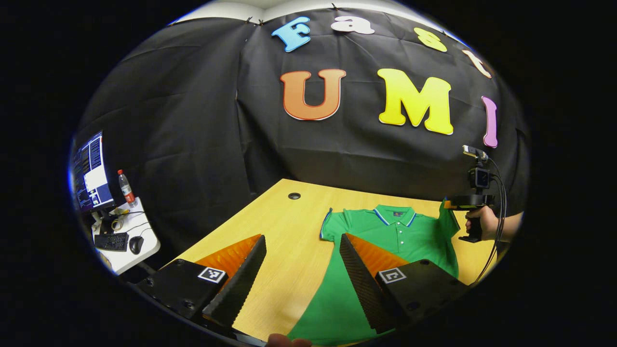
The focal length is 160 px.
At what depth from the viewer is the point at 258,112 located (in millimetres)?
629

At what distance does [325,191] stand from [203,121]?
24.76 inches

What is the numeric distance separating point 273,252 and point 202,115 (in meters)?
0.636

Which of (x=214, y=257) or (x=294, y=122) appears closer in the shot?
(x=214, y=257)

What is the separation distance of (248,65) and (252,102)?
0.253 metres

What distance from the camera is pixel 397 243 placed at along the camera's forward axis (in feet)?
1.065

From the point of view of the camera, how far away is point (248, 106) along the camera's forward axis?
0.619 m

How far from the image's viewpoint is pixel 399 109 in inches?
17.90

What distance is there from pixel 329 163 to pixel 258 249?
0.561m

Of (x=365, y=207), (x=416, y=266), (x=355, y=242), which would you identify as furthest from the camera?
(x=365, y=207)

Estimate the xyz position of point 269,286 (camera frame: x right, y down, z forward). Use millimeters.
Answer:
(-75, 250, 226)

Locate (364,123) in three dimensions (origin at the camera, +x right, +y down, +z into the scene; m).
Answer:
(0.221, -0.233, 0.536)

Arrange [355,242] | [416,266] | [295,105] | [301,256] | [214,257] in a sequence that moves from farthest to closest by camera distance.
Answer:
[295,105] → [301,256] → [355,242] → [214,257] → [416,266]

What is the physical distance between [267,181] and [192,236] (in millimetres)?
534

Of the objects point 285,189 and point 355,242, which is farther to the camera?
point 285,189

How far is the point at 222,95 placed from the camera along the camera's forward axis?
533 mm

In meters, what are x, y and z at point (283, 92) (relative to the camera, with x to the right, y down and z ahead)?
(-0.106, -0.430, 0.600)

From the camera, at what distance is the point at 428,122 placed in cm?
42.0

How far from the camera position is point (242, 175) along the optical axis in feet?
2.408

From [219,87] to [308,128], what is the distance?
0.479 metres

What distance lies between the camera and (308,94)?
22.52 inches

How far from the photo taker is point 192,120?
0.462m

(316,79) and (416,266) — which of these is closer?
(416,266)
